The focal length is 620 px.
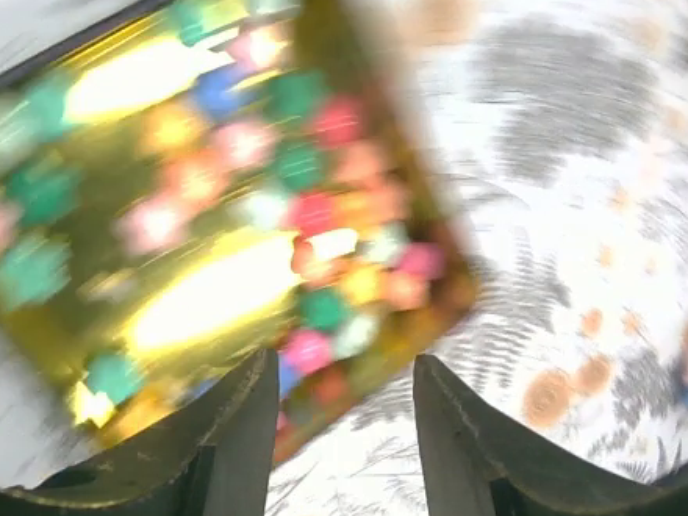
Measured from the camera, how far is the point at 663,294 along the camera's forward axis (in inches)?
16.27

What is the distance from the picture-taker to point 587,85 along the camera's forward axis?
13.62 inches

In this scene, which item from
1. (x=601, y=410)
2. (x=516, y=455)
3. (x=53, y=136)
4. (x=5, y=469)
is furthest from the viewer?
(x=601, y=410)

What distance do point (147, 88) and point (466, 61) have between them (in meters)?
0.157

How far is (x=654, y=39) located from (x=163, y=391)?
13.15 inches

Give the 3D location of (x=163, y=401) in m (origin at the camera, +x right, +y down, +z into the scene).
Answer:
(-0.080, 0.063, 0.268)

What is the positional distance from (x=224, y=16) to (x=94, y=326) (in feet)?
0.442

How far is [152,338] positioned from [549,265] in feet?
0.751

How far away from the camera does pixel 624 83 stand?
1.175 ft

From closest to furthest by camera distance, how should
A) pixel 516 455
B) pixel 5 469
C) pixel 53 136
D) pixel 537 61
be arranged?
pixel 516 455, pixel 53 136, pixel 5 469, pixel 537 61

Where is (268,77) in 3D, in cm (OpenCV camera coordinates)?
(-3.1, -7.4, 25.6)

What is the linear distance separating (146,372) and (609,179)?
0.283m

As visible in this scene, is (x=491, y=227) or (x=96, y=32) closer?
(x=96, y=32)

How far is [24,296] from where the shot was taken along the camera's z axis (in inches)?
9.31

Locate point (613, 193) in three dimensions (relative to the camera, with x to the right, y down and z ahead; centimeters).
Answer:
(16.4, -3.9, 37.2)

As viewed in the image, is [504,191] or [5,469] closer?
[5,469]

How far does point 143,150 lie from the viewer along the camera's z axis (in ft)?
0.795

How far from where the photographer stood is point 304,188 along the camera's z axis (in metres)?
0.270

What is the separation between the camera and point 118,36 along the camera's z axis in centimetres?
23.7

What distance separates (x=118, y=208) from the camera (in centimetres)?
24.3

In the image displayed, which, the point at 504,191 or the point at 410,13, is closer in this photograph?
the point at 410,13

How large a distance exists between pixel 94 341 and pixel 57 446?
5.1 cm

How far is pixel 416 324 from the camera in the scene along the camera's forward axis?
0.303 m
